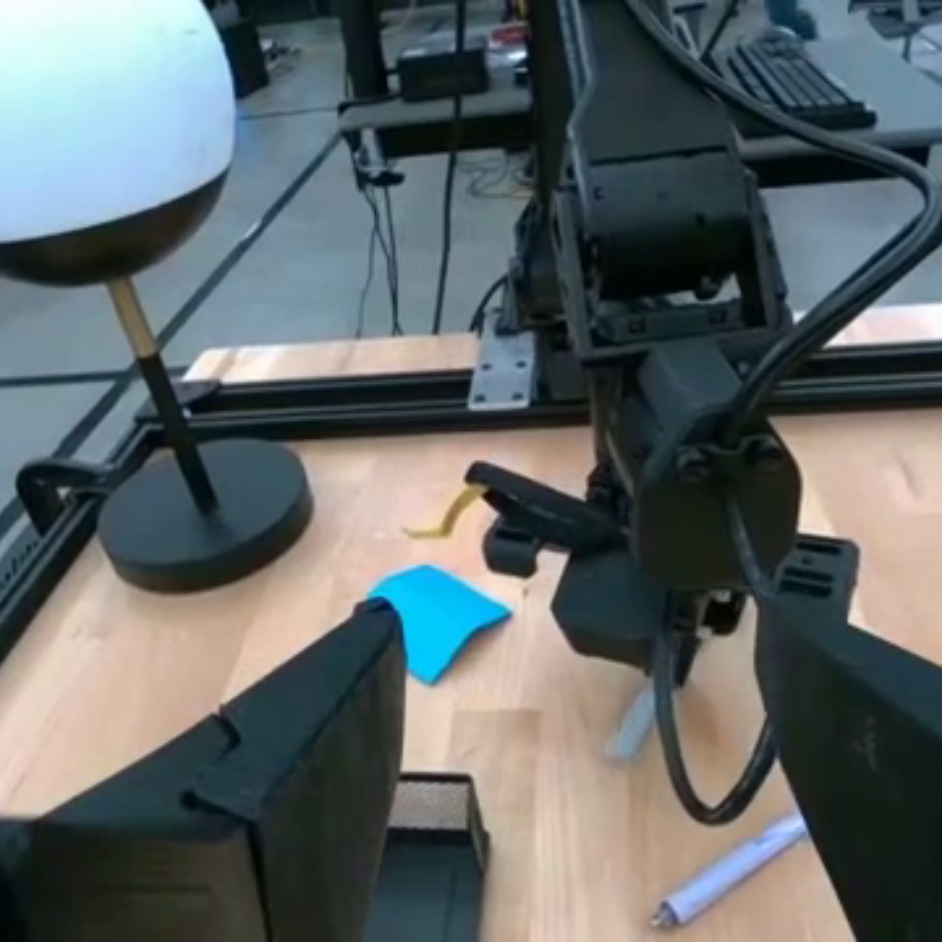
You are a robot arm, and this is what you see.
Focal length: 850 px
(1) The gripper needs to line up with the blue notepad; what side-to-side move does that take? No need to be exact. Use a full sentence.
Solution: Measured sideways from the fingers, the position of the blue notepad is 2in to the left.
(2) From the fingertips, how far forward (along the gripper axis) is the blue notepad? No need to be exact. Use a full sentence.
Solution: In the gripper's forward direction, the gap from the tips to the blue notepad measures 15in.
